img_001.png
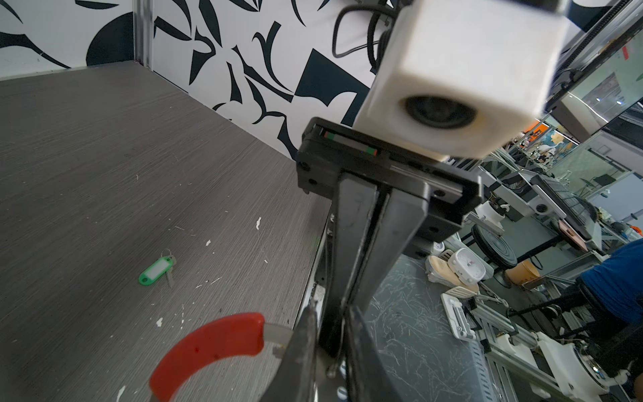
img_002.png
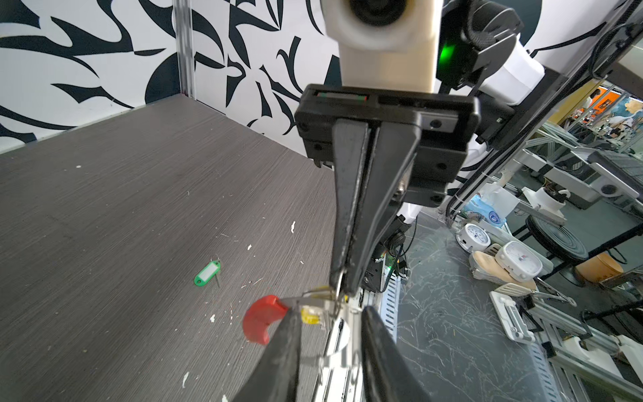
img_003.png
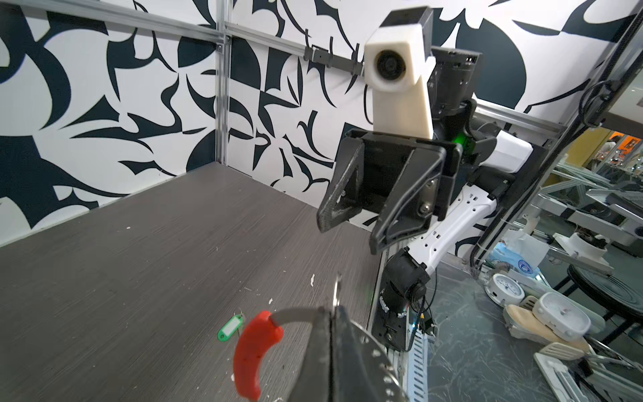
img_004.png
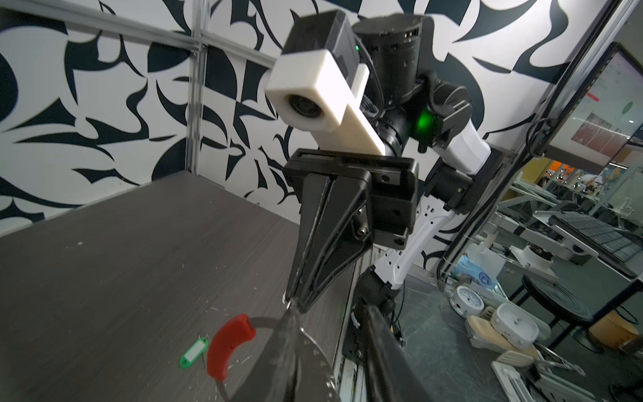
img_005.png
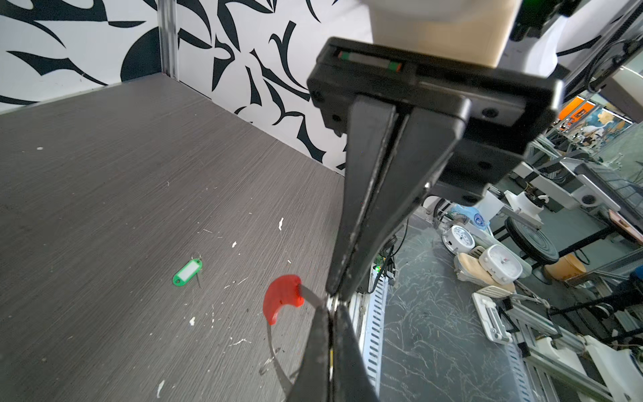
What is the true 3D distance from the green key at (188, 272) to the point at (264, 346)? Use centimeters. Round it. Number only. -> 17
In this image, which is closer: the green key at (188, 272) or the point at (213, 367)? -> point at (213, 367)
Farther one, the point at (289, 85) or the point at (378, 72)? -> point at (289, 85)
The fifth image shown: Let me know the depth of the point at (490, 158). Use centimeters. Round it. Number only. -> 10
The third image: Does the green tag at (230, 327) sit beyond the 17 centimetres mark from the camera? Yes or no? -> yes
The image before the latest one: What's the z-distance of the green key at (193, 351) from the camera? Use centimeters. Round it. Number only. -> 39
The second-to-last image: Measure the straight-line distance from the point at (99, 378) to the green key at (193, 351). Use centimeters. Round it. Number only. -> 12
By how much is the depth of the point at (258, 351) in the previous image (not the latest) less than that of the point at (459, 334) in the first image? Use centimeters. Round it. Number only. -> 14
